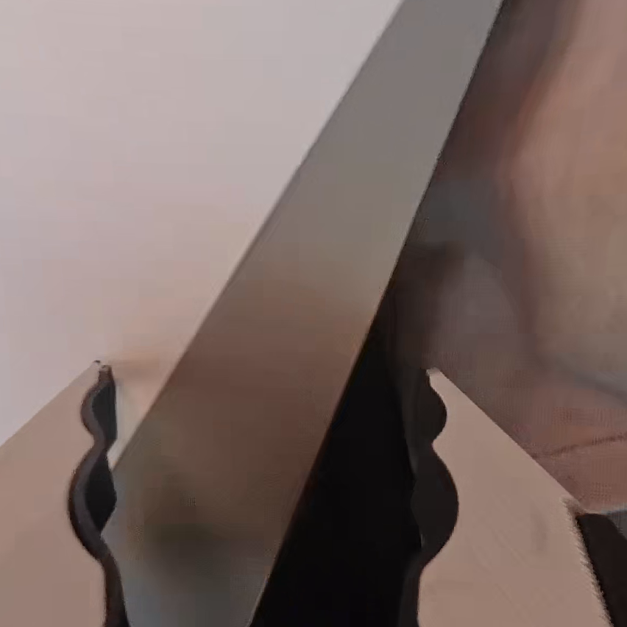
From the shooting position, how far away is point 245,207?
0.525 ft

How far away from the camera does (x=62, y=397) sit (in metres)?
0.116

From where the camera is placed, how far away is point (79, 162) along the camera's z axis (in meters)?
0.164

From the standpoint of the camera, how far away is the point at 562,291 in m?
0.162

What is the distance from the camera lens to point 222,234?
158 millimetres

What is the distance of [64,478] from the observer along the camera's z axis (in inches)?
3.55

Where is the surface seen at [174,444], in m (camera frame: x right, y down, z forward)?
(-0.036, 0.034, 0.146)

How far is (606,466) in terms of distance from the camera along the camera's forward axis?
156mm

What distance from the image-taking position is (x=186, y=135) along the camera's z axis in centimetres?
16.5

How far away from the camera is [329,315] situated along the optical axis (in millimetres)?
153

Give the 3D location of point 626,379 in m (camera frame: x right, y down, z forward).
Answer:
(0.078, 0.018, 0.153)

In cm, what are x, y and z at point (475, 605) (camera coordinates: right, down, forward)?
(2.1, 3.8, 7.2)
